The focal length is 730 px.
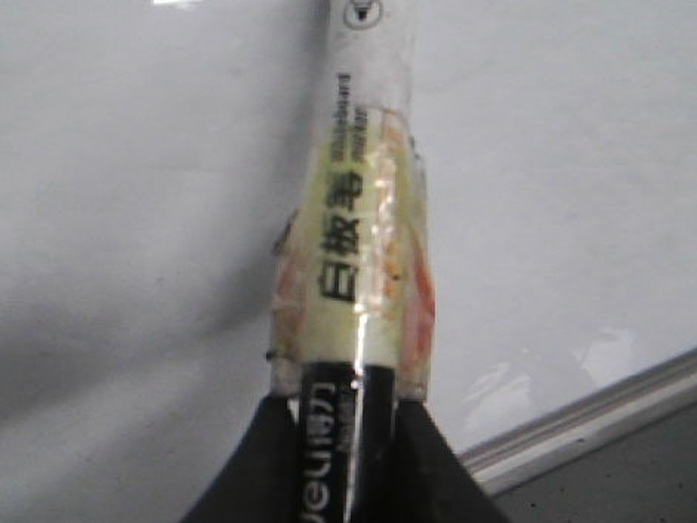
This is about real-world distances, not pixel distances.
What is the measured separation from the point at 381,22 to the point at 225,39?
0.038 metres

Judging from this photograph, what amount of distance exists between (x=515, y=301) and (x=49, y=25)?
13.4 cm

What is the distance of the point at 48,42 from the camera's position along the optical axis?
0.136 metres

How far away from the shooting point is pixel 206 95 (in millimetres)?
149

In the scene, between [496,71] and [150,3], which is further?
[496,71]

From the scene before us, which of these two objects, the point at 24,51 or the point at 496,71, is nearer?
the point at 24,51

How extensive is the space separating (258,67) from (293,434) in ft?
0.268

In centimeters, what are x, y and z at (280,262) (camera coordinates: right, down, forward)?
(-1.1, 0.0, 11.8)

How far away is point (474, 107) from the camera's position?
171mm

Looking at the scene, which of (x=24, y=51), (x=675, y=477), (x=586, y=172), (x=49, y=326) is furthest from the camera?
(x=675, y=477)

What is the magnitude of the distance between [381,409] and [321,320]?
15 mm

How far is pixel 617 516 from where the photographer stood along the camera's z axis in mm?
1030

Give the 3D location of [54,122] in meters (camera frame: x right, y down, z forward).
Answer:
(-0.057, -0.027, 0.142)

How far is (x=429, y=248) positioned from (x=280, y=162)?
0.047 meters

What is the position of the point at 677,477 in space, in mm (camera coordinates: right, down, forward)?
(463, 304, 1048)

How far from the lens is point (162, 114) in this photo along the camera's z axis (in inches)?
5.82

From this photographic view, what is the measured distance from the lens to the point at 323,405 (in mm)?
104

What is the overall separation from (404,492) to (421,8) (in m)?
0.105

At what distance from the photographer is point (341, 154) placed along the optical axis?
0.115 metres

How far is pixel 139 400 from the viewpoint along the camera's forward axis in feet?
0.575

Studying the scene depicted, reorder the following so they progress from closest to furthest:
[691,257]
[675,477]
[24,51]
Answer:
[24,51] < [691,257] < [675,477]

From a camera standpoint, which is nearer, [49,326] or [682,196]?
[49,326]

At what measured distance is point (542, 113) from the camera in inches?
6.99
